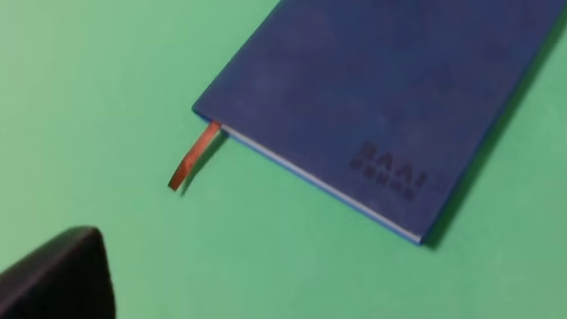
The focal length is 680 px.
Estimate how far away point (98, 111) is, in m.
0.408
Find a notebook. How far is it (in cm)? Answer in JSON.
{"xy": [393, 51], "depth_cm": 41.1}
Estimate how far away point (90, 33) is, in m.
0.435
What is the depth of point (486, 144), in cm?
39.4
